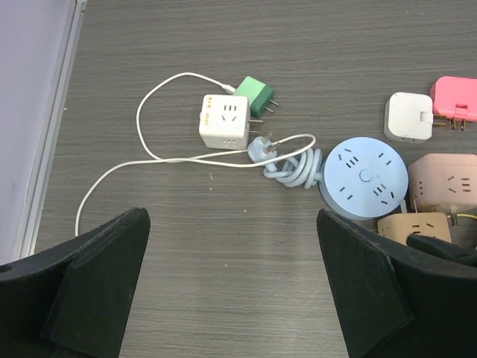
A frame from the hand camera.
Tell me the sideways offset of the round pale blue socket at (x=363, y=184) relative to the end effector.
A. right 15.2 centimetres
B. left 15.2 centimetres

A. right 15.2 centimetres

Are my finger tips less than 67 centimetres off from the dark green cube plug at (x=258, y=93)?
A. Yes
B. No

A. Yes

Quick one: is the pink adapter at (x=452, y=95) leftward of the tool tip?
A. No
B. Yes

A. No

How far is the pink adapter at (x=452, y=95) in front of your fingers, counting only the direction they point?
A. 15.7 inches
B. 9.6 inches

B. 9.6 inches

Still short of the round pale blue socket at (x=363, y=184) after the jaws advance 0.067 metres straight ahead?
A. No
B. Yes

B. Yes

